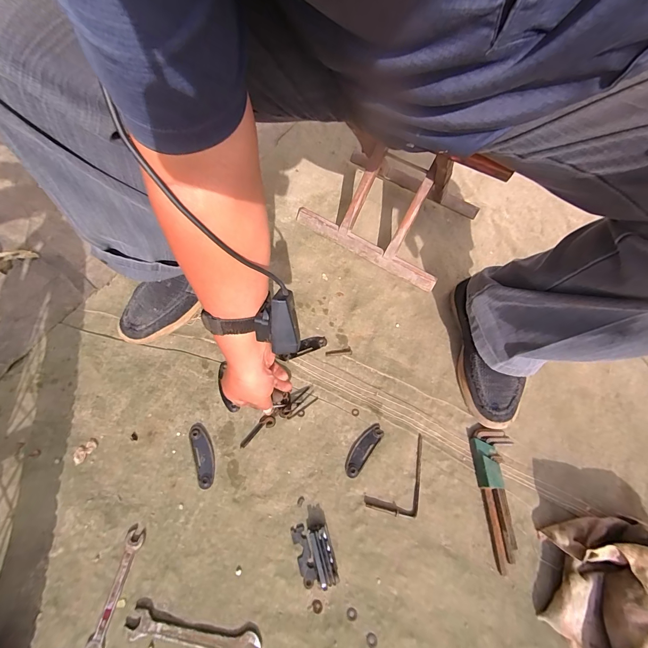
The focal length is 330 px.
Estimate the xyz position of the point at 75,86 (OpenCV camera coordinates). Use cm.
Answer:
(-17.7, -17.0, 23.3)

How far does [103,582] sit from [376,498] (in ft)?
1.13

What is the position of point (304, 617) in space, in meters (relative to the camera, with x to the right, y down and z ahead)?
(-0.023, 0.346, 0.384)

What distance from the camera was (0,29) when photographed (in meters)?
0.19

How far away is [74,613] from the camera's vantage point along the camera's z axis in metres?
0.37

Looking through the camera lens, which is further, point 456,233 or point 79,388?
point 456,233

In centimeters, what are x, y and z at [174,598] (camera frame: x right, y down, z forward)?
(-17.5, 32.3, 38.3)

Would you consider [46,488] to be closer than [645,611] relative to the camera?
No

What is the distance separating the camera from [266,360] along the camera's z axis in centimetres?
42.0

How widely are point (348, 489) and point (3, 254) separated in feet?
2.49

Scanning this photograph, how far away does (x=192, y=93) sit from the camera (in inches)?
7.43

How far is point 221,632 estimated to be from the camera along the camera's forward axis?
36.8cm

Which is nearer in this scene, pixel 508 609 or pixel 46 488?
pixel 508 609

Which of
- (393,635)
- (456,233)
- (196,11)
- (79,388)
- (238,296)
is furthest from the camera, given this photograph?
(456,233)

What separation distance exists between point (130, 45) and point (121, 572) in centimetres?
51.3

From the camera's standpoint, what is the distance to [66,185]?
0.31m

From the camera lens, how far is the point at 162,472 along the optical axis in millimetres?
454

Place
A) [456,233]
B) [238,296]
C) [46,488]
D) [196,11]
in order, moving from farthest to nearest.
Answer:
[456,233]
[46,488]
[238,296]
[196,11]

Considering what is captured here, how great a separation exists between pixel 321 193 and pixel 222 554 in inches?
27.79

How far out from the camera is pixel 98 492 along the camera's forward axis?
17.08 inches

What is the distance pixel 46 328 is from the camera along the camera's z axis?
54.8 cm

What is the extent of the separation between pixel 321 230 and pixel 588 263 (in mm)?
478

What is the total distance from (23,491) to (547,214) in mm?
1118
